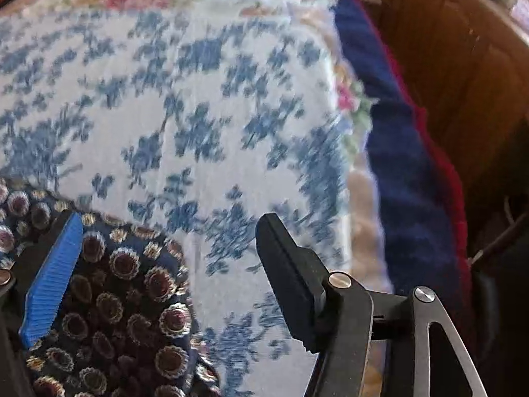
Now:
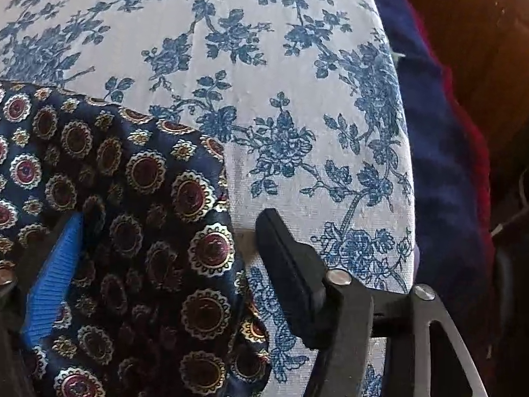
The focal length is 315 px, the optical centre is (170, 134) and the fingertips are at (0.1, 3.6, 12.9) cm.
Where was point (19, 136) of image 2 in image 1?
[22, 228]
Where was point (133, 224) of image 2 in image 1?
[114, 300]
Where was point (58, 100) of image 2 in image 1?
[51, 201]
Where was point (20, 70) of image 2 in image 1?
[19, 162]
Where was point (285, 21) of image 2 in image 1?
[244, 113]
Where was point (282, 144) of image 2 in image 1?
[233, 232]
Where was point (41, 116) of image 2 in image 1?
[37, 211]
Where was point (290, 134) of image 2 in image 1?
[241, 222]
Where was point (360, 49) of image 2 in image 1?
[311, 135]
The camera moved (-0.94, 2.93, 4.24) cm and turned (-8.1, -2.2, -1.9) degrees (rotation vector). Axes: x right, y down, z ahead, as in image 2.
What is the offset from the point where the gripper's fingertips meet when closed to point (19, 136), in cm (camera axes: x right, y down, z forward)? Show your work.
Same point in image 1: (22, 228)
Lens distortion: too large to triangulate
Depth ≈ 13.7 cm
Right of the camera ≈ -7.1 cm
Down from the camera ≈ 0.1 cm
From the fingertips = (right, down, depth) - fingertips = (-7.1, 0.1, 13.7) - (0.1, 3.6, 12.9) = (-7.2, -3.5, 0.8) cm
Would closing now pinch that exact spot? no
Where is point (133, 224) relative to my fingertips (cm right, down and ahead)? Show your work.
Same point in image 1: (114, 300)
Lens distortion: too large to triangulate
Depth ≈ 10.3 cm
Right of the camera = (x - centre x) × depth / focal length = (133 - 170) × 10.3 / 315 = -1.2 cm
Down from the camera = (y - centre y) × depth / focal length = (224 - 134) × 10.3 / 315 = 2.9 cm
From the fingertips = (right, down, depth) - fingertips = (-1.2, 2.9, 10.3) - (0.1, 3.6, 12.9) = (-1.3, -0.7, -2.6) cm
Would closing now pinch that exact spot? maybe
